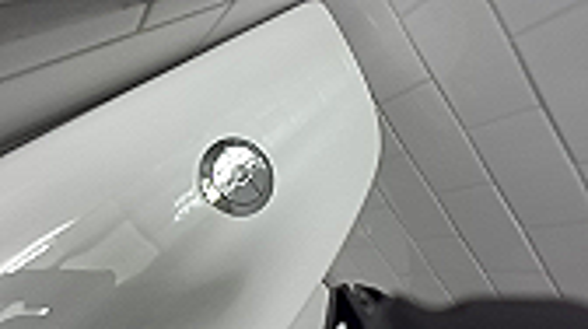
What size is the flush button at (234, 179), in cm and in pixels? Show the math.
Real size ≈ 5.7 cm
Endpoints: (234, 138), (234, 215)
Size in the image = 215 - 138 = 77 px
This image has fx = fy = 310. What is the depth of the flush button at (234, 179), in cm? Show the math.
Depth = focal length × real size / size in the image = 310 × 5.7 / 77 = 22.9 cm
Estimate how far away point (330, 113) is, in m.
0.305
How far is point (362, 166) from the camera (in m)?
0.315
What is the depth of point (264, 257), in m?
0.224
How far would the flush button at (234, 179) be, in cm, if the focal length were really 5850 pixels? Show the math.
Depth = focal length × real size / size in the image = 5850 × 5.7 / 77 = 433.1 cm
